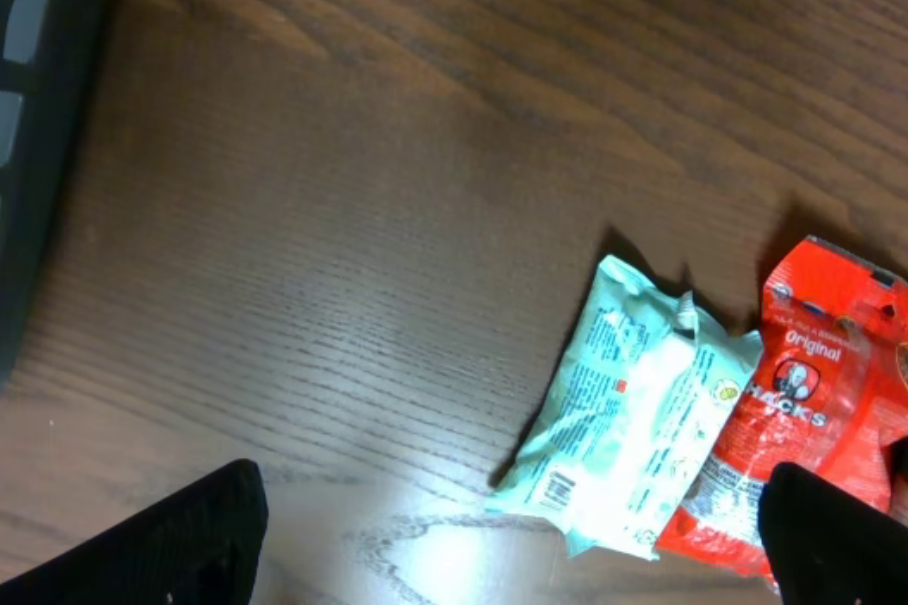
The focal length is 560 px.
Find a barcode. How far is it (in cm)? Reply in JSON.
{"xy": [560, 485], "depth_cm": 25.1}
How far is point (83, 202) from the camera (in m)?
0.24
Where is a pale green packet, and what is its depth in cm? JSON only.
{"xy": [655, 371], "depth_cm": 23.7}
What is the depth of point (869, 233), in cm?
25.8
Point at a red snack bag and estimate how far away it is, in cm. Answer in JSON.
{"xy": [877, 355], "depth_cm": 23.7}
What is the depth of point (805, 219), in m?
0.26
